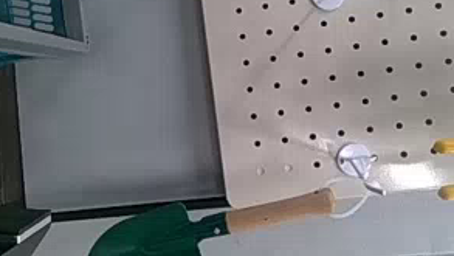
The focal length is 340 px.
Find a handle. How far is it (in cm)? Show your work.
Location: (247, 219)
Opposite edges: (228, 225), (334, 199)
Span in the image = sqrt((334 - 228)^2 + (225 - 199)^2) = 109 px
True span ≈ 8.2 cm
Distance = focal length * true span / span in the image = 340 * 8.2 / 109 = 25.6 cm
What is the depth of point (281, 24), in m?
0.360
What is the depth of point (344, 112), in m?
0.346
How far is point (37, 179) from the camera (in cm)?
41.7
